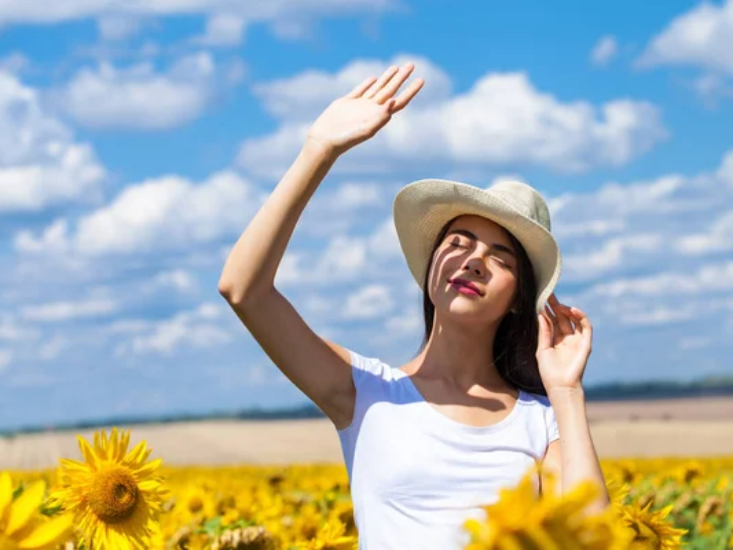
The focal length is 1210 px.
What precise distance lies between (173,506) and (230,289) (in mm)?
3020

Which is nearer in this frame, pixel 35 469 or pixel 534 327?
pixel 534 327

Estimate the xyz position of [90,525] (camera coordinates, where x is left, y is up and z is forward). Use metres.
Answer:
(0.66, -0.60, 2.90)

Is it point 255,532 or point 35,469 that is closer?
point 255,532

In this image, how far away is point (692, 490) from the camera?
6286 millimetres

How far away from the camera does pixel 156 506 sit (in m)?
2.93

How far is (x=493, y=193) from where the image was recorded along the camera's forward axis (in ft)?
11.0

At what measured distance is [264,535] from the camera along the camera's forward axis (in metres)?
3.87

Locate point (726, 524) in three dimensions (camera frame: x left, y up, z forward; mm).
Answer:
(-1691, -1171, 5661)

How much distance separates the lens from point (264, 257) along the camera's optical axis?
2.85m

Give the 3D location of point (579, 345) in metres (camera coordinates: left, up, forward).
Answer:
(-0.51, -0.17, 2.89)

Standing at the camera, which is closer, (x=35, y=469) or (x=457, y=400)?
(x=457, y=400)

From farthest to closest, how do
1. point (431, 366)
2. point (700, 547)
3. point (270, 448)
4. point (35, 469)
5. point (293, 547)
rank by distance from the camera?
point (270, 448), point (35, 469), point (700, 547), point (293, 547), point (431, 366)

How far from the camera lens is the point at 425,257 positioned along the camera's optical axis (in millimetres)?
3649

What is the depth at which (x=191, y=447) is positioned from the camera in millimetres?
39818

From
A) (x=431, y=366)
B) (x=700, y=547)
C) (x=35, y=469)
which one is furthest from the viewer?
(x=35, y=469)

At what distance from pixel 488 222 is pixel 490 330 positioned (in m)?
0.31

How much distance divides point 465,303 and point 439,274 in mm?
130

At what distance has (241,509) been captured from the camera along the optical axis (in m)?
4.80

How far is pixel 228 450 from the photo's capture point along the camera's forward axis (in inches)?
1481

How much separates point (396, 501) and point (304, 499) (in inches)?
106

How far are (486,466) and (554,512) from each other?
1867 millimetres

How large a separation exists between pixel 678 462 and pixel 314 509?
10.1 m
